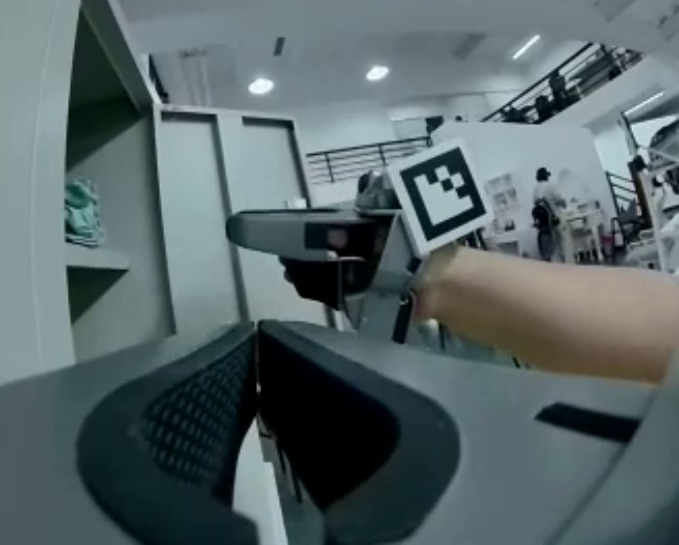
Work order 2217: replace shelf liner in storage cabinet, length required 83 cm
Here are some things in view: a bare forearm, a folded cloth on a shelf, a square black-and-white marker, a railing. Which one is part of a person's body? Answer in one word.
Forearm
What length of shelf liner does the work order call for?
The work order calls for 83 cm of shelf liner.
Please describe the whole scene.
A hand-held gripper device is being held up by an arm reaching in from the right, beside a tall pale cabinet with a green cloth on one of its shelves. Behind it is a bright, white-walled indoor space with ceiling lights and an upper level with dark railings. A person stands in the background near some pale furniture.
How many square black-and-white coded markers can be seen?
Just one
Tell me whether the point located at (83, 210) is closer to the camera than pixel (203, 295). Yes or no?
yes
